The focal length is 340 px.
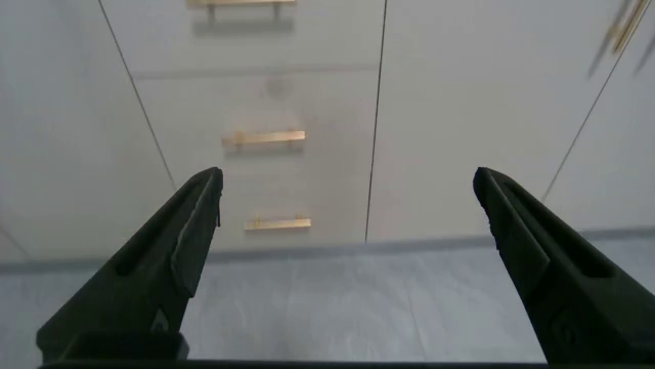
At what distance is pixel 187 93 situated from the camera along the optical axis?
1.952ft

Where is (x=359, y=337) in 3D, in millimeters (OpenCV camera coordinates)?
(77, 364, 788)

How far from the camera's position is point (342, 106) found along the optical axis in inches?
25.19

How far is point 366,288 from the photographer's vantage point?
871 millimetres

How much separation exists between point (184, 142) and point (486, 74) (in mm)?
594

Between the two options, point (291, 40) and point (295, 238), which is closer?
point (291, 40)

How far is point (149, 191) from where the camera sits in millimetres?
737

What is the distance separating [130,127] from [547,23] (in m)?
0.77

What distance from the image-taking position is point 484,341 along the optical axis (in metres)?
0.77

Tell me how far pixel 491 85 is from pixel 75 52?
72.9cm

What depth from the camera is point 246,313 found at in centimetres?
84.6

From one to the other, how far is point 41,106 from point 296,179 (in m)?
0.48

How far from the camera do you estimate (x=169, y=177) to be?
71.7 cm

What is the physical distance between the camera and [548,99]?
673 mm

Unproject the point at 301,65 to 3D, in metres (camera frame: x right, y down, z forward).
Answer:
(-0.044, -0.205, 0.581)

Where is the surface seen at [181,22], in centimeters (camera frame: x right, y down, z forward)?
(-22.7, -25.2, 52.0)

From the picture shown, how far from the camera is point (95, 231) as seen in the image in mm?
811

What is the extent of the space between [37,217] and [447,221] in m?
1.00

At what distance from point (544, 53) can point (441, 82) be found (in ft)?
0.62

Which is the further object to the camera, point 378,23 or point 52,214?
point 52,214
